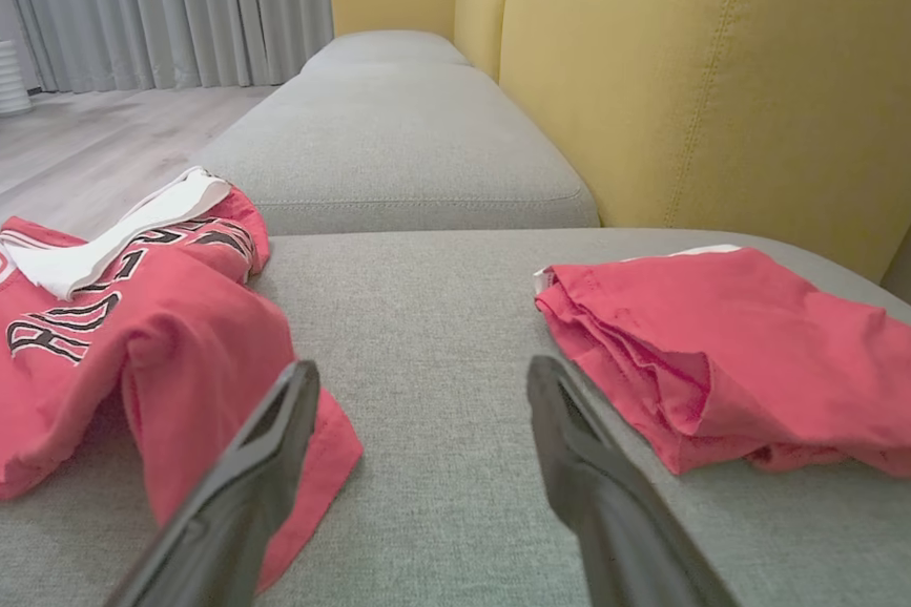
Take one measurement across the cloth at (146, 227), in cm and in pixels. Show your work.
True size ≈ 12.8 cm
Edges: (23, 273), (220, 200)
Size in pixels = √((220 - 23)² + (273 - 200)²) = 210 px
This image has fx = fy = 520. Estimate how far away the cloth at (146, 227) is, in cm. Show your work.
Depth = focal length × true size / size in pixels = 520 × 12.8 / 210 = 31.7 cm
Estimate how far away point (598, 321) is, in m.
0.235
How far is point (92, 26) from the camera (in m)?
3.123
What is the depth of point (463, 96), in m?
0.983
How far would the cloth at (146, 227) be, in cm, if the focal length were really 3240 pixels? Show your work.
Depth = focal length × true size / size in pixels = 3240 × 12.8 / 210 = 197.5 cm
